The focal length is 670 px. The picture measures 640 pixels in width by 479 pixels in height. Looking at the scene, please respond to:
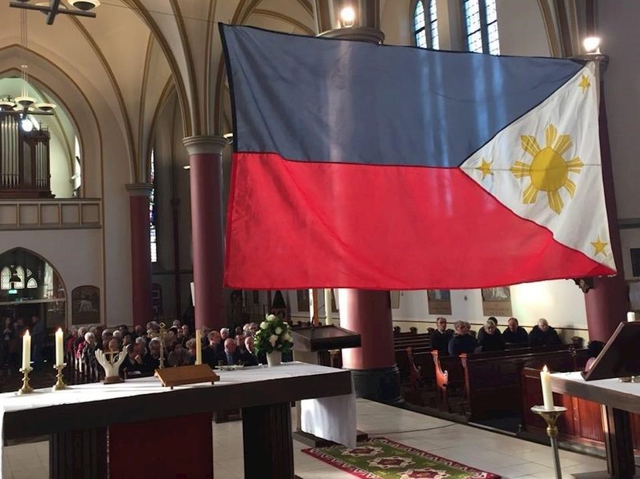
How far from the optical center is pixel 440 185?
4.01 meters

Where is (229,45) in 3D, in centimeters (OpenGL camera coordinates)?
(-45, 96, -327)

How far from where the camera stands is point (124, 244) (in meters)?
20.4

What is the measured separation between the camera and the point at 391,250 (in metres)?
3.74

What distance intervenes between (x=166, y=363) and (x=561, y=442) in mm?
5897

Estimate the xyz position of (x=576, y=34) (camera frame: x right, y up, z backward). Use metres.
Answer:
(4.46, 3.58, -11.83)

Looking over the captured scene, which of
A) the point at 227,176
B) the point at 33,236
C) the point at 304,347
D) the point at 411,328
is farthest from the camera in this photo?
the point at 227,176

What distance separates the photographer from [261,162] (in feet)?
11.1

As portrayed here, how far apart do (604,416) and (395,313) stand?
12614mm

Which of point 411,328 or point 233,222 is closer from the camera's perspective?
point 233,222

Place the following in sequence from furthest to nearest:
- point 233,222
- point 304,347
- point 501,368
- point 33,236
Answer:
point 33,236, point 501,368, point 304,347, point 233,222

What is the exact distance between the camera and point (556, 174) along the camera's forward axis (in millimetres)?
4221

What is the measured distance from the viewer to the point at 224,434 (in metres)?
8.12

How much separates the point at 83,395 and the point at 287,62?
256 cm

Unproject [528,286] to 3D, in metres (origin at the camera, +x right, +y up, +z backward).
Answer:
(4.27, -0.96, -13.89)

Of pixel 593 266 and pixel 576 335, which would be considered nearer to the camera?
pixel 593 266

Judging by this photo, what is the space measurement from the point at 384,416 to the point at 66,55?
1566 cm

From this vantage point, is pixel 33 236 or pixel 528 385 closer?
pixel 528 385

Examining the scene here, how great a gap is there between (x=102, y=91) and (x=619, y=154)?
14593 mm

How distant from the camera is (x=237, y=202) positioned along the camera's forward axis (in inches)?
129

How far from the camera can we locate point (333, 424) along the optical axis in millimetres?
5704

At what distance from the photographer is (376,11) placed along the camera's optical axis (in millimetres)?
9382

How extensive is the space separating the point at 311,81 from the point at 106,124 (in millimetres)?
18369
